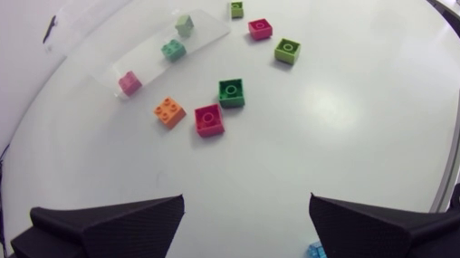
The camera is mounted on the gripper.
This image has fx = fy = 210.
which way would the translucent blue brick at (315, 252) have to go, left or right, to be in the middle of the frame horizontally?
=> left
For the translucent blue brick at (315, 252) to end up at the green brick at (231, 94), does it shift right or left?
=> left
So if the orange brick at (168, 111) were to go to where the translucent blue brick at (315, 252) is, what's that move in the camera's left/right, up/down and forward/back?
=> right 17.2 cm, down 15.3 cm, back 7.9 cm
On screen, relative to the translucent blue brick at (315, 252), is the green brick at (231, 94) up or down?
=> up
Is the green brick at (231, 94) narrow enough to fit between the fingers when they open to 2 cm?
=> no
